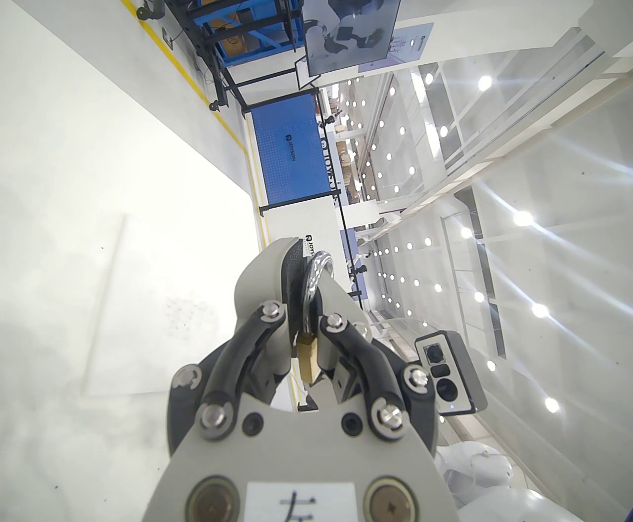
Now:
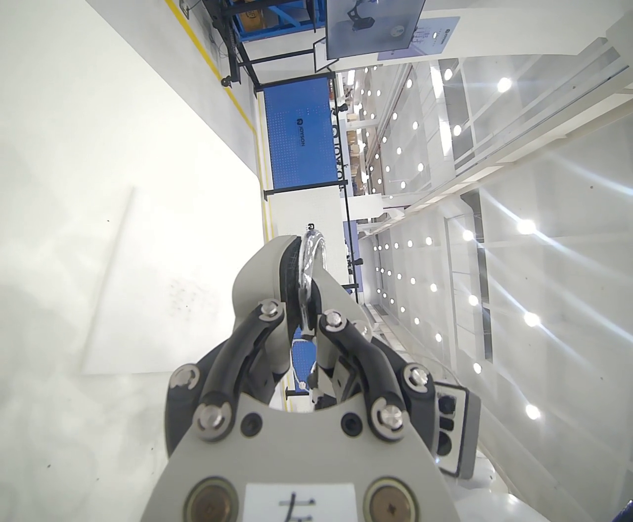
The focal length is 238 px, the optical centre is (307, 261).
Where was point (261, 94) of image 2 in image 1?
[249, 114]
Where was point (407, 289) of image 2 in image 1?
[412, 292]
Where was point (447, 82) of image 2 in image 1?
[429, 86]
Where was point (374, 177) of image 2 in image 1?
[367, 184]
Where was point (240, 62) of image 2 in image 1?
[226, 86]
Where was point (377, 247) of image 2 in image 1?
[377, 252]
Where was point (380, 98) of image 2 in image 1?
[365, 107]
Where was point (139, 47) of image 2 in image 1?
[127, 81]
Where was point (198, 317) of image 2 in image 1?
[196, 335]
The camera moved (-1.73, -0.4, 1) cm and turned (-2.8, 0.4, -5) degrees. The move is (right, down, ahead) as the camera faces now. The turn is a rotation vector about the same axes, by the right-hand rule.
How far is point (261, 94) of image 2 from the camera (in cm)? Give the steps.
Match in image 1: (249, 114)
Lens distortion: small
With the camera's turn undone = (249, 114) rotated by (2.8, -0.4, 5) degrees = (259, 92)
Shift in x = 259 - 261 = -2 px, too small to triangulate
Estimated depth ≈ 284.3 cm
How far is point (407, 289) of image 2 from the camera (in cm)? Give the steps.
Match in image 1: (412, 292)
Lens distortion: small
With the camera's turn undone = (412, 292) rotated by (2.8, -0.4, 5) degrees = (407, 289)
Shift in x = 407 - 407 = 0 px, too small to triangulate
Estimated depth ≈ 717.4 cm
